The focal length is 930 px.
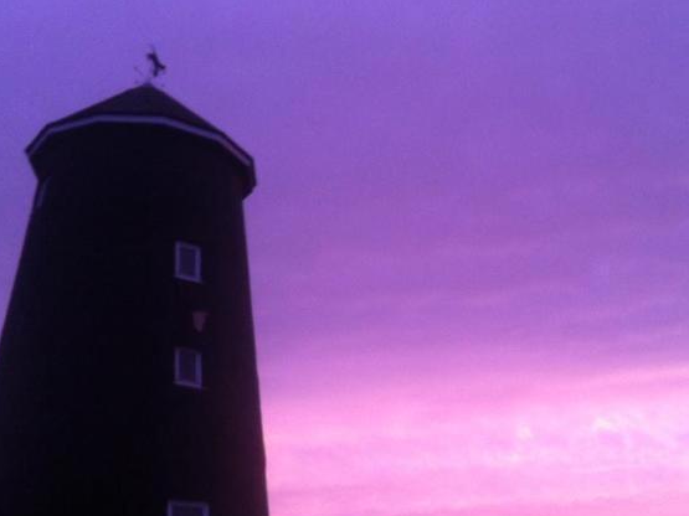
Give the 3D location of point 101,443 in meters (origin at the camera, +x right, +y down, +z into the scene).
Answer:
(-3.95, 3.03, 15.45)

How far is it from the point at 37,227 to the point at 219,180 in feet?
11.6

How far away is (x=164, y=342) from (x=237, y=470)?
102 inches

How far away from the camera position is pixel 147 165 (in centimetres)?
1829

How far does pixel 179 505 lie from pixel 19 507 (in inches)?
99.7

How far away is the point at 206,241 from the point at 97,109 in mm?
3359

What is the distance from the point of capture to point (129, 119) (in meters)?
18.6

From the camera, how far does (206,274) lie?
59.0 feet

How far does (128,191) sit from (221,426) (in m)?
4.76

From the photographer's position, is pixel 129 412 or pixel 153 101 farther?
pixel 153 101

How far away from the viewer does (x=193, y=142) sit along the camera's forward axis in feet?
62.3

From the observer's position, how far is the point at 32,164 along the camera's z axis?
20007 millimetres

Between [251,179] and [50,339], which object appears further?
[251,179]

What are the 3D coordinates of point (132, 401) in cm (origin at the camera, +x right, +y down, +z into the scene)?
(-354, 241, 1589)

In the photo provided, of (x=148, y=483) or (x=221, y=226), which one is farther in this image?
(x=221, y=226)

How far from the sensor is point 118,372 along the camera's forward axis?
52.8ft

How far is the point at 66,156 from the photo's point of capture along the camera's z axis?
18734mm

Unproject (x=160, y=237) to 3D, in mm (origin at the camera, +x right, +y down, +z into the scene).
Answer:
(-3369, -360, 17688)

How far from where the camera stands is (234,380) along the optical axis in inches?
684

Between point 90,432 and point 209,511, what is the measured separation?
234 centimetres

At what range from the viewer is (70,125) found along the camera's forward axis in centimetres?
1882
